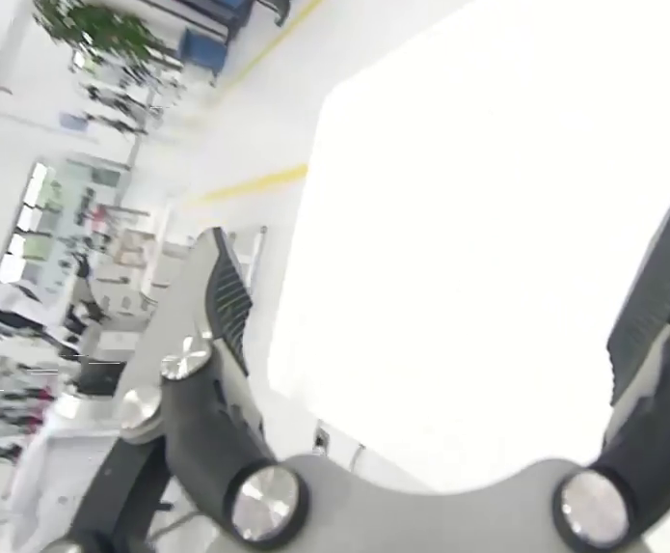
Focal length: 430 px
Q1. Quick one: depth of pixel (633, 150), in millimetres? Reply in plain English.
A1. In camera coordinates, pixel (633, 150) has a depth of 299 millimetres.

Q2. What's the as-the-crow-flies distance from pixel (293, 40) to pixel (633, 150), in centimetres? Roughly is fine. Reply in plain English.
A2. The direct distance between pixel (293, 40) and pixel (633, 150) works out to 370 centimetres.

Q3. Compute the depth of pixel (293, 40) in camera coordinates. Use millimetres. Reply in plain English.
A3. The camera is separated from pixel (293, 40) by 3441 millimetres.

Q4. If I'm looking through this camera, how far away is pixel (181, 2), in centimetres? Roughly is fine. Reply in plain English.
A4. Pixel (181, 2) sits 463 centimetres from the camera.

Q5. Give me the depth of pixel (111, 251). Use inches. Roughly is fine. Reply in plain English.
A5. The distance from the camera to pixel (111, 251) is 118 inches.

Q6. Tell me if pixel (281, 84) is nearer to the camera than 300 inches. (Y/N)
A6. Y

